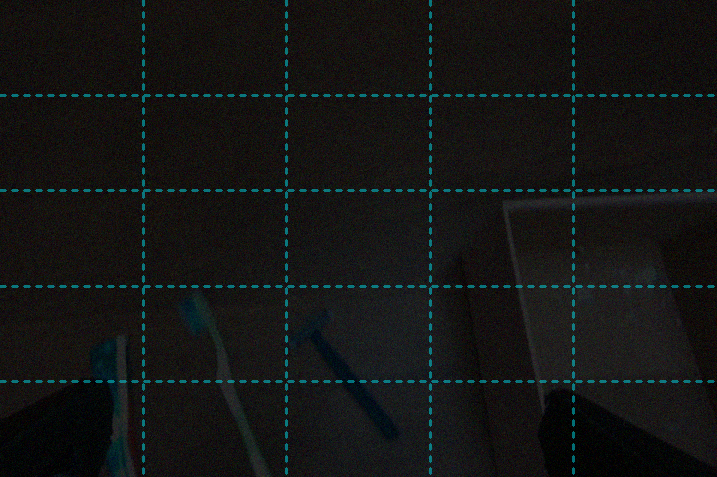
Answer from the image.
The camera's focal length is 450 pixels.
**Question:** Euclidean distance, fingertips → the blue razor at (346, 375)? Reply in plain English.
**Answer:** Distance is 28 cm.

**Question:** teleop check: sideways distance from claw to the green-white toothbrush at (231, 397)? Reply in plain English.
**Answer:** Just about 7 cm to the left.

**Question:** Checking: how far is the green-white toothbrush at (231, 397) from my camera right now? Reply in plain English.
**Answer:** 36 cm, roughly.

